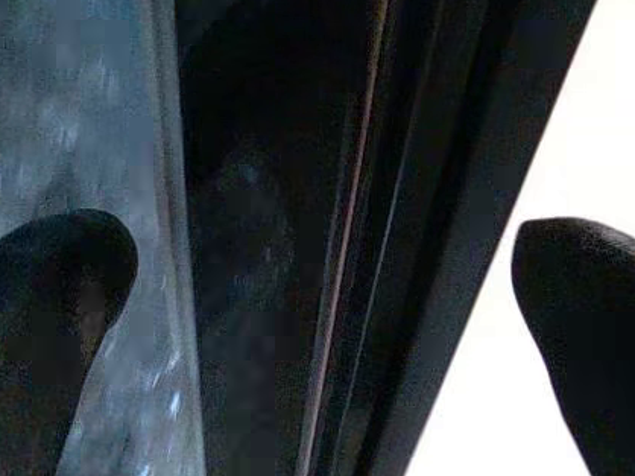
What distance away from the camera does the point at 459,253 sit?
0.12 m

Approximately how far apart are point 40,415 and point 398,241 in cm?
7.1

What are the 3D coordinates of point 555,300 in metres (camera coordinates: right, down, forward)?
(0.035, 0.009, 0.094)

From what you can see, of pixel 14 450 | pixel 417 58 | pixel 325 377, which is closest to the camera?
pixel 14 450

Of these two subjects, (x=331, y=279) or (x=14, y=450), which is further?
(x=331, y=279)

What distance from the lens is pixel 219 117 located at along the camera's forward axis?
0.320 feet

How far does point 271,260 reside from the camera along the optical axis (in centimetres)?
12.0

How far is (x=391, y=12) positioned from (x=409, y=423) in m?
0.10

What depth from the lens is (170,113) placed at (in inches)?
3.99

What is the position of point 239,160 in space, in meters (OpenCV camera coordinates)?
(-0.013, -0.013, 0.103)

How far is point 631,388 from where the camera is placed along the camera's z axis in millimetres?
75

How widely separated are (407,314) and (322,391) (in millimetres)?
36

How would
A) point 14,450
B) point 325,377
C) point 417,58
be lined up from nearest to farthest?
point 14,450 → point 417,58 → point 325,377

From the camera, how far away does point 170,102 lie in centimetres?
10.1

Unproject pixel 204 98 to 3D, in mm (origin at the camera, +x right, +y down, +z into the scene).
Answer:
(-18, -22, 96)

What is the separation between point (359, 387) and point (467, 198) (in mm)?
58

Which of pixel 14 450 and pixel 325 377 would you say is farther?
pixel 325 377

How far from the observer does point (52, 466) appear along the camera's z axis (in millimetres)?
74

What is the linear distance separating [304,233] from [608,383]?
0.06 meters

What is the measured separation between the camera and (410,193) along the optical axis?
0.11 m

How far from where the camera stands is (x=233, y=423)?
149 mm

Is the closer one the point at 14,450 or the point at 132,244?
the point at 14,450
